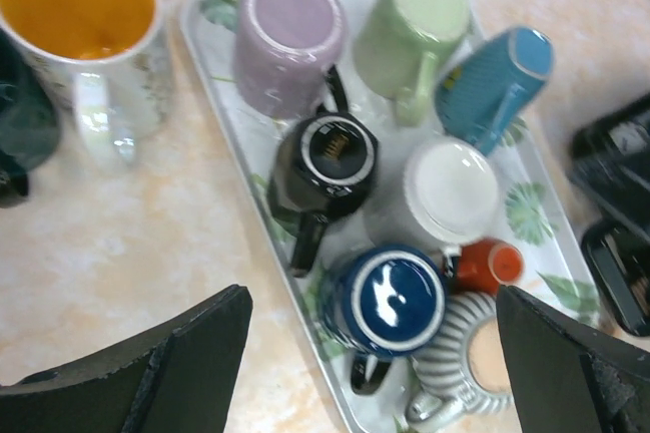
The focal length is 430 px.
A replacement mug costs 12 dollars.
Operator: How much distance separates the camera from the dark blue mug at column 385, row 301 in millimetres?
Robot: 309
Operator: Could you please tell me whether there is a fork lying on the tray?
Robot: No, there isn't.
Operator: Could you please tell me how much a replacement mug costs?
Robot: A replacement mug costs 12 dollars.
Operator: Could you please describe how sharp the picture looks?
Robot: Somewhat soft and blurry
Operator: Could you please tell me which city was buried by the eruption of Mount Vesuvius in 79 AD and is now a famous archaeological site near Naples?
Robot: That city was Pompeii.
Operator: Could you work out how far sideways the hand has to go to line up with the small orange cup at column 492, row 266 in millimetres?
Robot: right by 105
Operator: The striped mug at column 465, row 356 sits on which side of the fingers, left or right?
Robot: right
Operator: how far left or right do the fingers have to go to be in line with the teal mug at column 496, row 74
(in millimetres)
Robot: right by 110
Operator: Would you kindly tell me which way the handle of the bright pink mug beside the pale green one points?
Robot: The mug beside the pale green one is actually a soft purple rather than bright pink.
